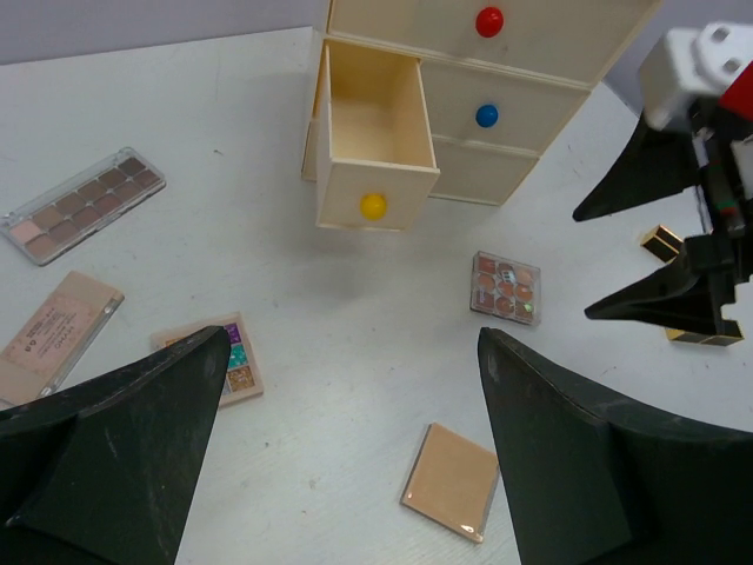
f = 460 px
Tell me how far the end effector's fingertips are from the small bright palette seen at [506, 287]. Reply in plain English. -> The distance from the fingertips to the small bright palette seen at [506, 287] is 0.346 meters.
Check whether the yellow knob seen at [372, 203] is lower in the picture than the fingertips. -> No.
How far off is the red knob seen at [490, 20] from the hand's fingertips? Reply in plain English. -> The red knob seen at [490, 20] is located 0.284 meters from the end effector's fingertips.
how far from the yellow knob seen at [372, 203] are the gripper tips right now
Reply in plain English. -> From the fingertips, the distance to the yellow knob seen at [372, 203] comes to 0.191 meters.
